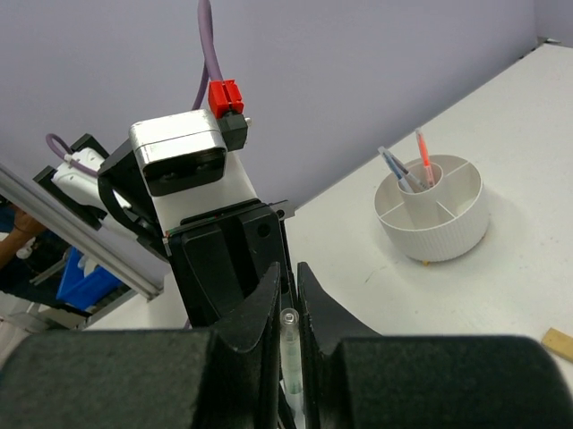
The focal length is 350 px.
Which has more distance from the camera: point (x=265, y=177) or point (x=549, y=328)?

point (x=265, y=177)

Which has more distance from the camera: point (x=115, y=102) or point (x=392, y=63)?

point (x=392, y=63)

Which has more distance from the camera: point (x=274, y=108) or point (x=184, y=31)?

point (x=274, y=108)

What's the camera depth reading for point (x=23, y=89)? I need it in cm. Digits only.

55.9

